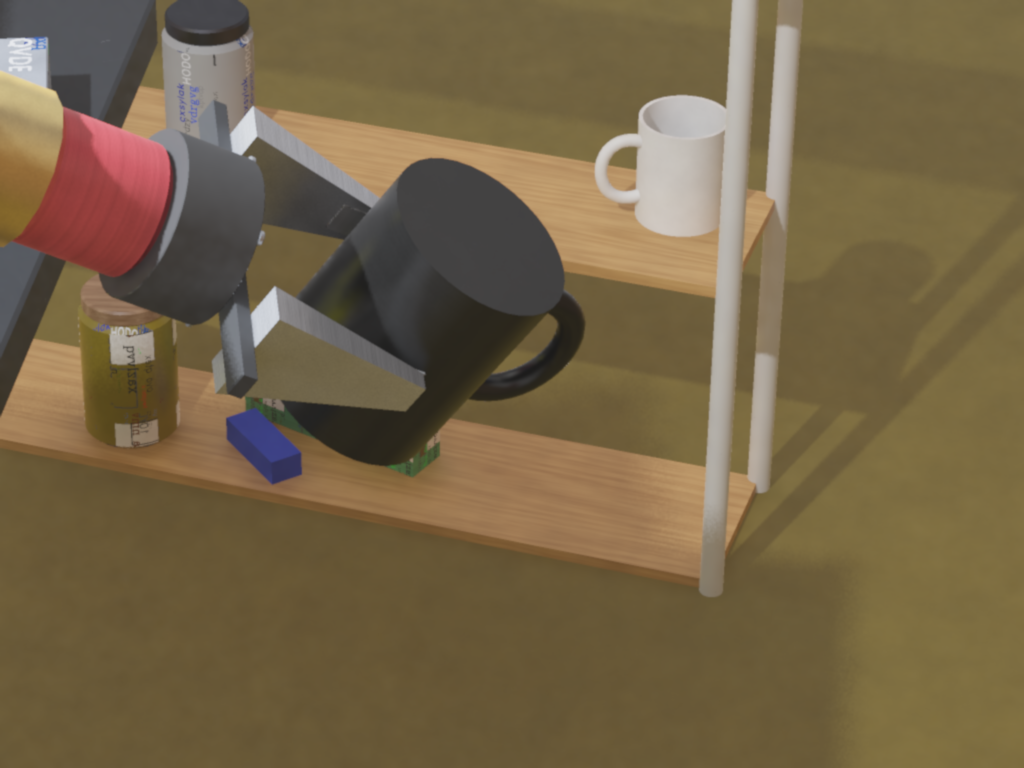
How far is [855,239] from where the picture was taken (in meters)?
3.295

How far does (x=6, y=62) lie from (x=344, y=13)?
2060mm

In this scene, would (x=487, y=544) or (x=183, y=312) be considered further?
(x=487, y=544)

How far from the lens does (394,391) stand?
1107 mm

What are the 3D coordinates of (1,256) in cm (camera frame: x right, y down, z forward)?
(-23.4, -5.8, 155.1)

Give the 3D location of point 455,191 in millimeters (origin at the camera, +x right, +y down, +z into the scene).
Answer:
(-19, -64, 1127)

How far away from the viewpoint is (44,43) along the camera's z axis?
1.659 metres

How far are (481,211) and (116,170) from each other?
13.2 cm

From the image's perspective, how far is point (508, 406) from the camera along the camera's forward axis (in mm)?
3039

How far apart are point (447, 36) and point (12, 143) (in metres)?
2.623

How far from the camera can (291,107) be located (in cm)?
350.4

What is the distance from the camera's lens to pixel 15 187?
104.2 cm

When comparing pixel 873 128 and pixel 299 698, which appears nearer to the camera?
pixel 299 698

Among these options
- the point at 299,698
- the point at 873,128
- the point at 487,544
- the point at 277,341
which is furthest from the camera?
the point at 873,128

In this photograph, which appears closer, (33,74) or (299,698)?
(33,74)

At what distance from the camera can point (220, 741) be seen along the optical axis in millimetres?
2635

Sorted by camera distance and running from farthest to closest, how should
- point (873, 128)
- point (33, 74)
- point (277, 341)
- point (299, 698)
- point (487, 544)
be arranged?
point (873, 128) → point (487, 544) → point (299, 698) → point (33, 74) → point (277, 341)

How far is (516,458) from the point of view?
9.686ft

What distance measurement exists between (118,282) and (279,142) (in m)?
0.079

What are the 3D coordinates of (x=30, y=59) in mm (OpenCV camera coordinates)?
(-234, -158, 1644)

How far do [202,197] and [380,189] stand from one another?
1.708m

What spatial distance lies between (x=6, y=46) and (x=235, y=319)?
0.617 metres

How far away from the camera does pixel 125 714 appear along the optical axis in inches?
104.78
